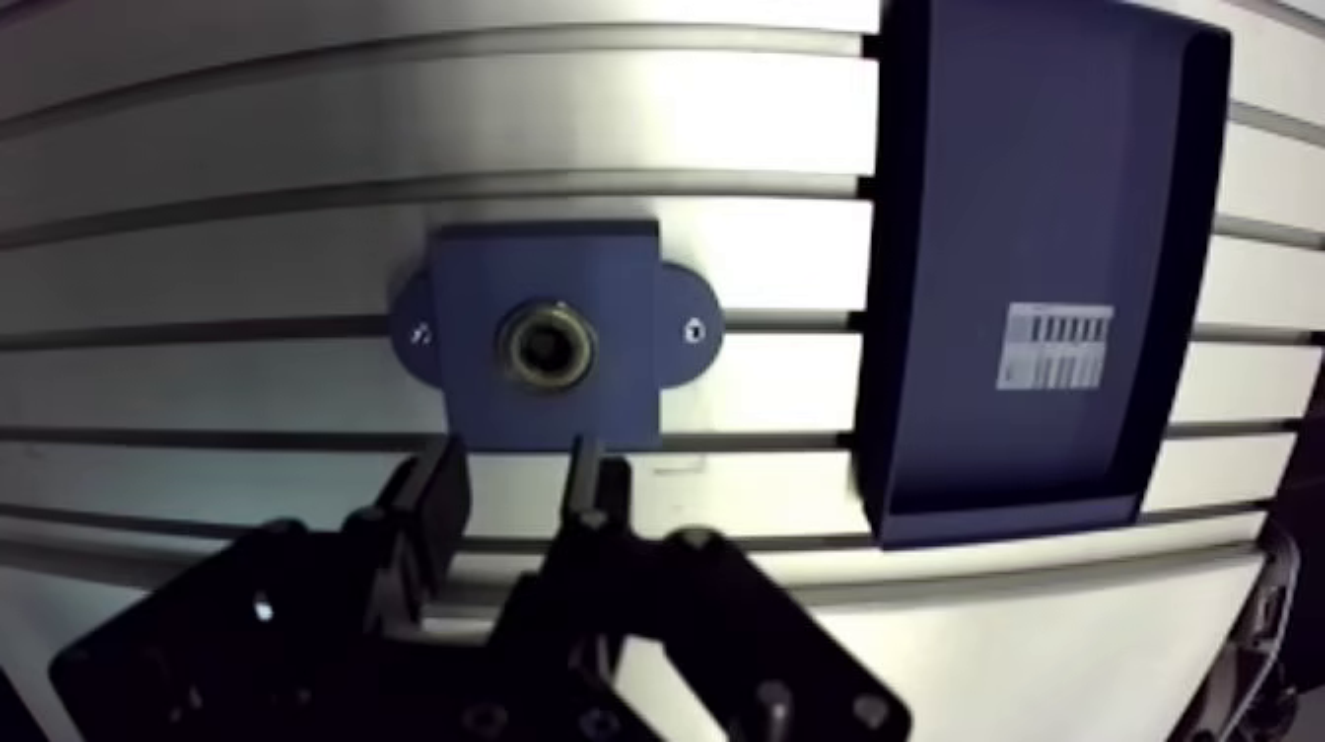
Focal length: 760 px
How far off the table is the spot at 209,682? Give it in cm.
It's 18.1 centimetres up.

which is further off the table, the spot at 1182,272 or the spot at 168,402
It's the spot at 1182,272.

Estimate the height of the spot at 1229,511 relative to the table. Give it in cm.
It's 0.0 centimetres up.

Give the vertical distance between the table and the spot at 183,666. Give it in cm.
Its height is 18.3 centimetres.

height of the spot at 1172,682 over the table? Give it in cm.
Its height is 1.5 centimetres.

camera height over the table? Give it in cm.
The camera is at 25.4 centimetres.

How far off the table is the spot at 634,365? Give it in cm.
It's 2.5 centimetres up.

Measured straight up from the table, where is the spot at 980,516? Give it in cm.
Its height is 2.7 centimetres.

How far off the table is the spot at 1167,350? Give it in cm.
Its height is 2.1 centimetres.

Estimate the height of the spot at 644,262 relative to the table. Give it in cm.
Its height is 2.5 centimetres.

